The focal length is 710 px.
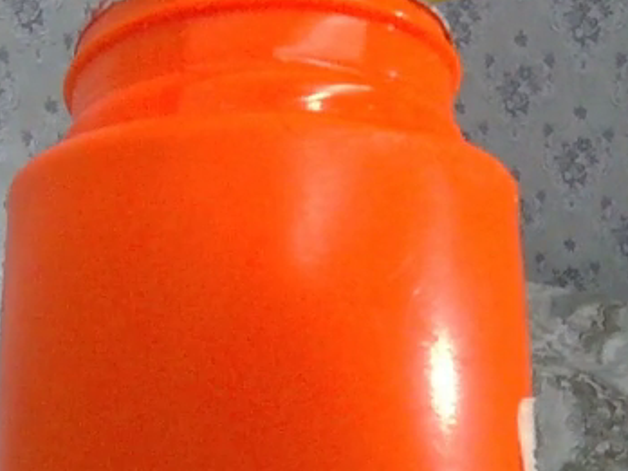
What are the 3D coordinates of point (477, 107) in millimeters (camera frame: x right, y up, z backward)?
(160, 126, -728)

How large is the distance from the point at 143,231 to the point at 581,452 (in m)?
0.46

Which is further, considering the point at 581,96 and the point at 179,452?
the point at 581,96

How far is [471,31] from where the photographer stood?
0.71 meters

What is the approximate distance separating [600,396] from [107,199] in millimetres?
510

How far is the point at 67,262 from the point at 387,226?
2.5 centimetres

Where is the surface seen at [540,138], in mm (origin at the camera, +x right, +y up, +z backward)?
(215, 92, -704)

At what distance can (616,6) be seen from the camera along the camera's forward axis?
0.63 m

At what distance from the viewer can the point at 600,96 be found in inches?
26.10

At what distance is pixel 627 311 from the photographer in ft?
2.01

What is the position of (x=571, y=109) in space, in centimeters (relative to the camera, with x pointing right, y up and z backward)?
(23.4, 11.5, -68.0)

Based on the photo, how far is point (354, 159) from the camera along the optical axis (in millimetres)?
54

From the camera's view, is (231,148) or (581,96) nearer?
(231,148)

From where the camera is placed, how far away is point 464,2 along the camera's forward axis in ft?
2.31

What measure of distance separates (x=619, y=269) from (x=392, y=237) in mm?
708

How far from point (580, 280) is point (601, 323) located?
0.14m

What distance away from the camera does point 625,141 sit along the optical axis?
2.177ft

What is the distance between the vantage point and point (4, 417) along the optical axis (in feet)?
0.19

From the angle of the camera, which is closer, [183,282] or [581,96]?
[183,282]

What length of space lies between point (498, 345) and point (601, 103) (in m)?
0.66

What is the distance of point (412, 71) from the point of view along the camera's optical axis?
6.9cm
